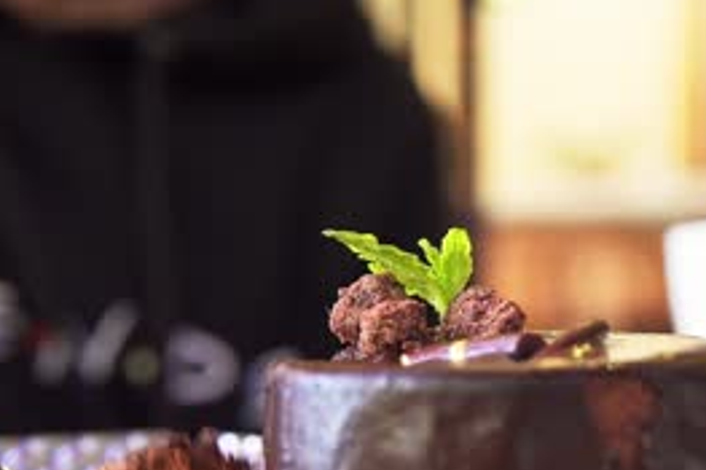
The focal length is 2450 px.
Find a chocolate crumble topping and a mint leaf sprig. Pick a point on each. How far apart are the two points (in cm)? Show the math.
Chocolate crumble topping: at (409, 320), depth ≈ 41.2 cm
Mint leaf sprig: at (414, 269), depth ≈ 42.9 cm
Gap in the image plane ≈ 0.9 cm
Depth gap = 42.9 - 41.2 = 1.7 cm
Distance = √(gap in the image plane² + depth gap²) = √(0.9² + 1.7²) = 1.9 cm
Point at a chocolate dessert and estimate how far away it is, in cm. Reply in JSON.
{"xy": [519, 460], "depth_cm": 37.6}
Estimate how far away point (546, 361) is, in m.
0.388
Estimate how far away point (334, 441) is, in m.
0.389
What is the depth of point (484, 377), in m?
0.379
